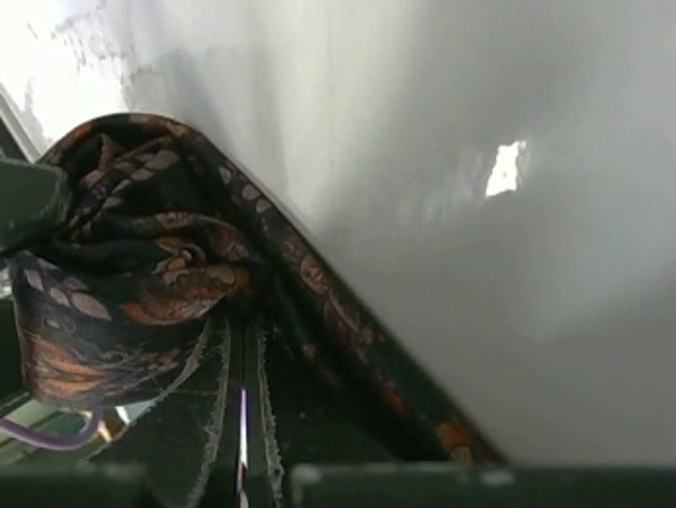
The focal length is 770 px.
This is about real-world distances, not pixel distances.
The distance separating pixel (497,137) and pixel (536,296) is roughly 1.7 cm.
Seen from the camera, pixel (540,348) lies at a depth of 8.0 cm.
distance from pixel (540,348) to pixel (430,133) is roughly 2.4 cm
From where the picture was taken, pixel (368,391) is about 11.1 cm away.
Pixel (528,83) sits 6.2 cm from the camera.
